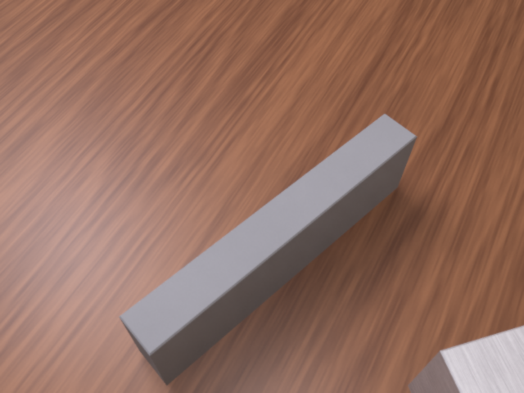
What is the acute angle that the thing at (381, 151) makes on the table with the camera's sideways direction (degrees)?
42
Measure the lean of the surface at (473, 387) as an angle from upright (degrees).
90
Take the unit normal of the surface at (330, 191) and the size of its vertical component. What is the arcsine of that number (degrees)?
90
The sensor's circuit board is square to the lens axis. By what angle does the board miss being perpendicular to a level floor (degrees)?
56
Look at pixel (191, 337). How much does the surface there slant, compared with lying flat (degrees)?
90
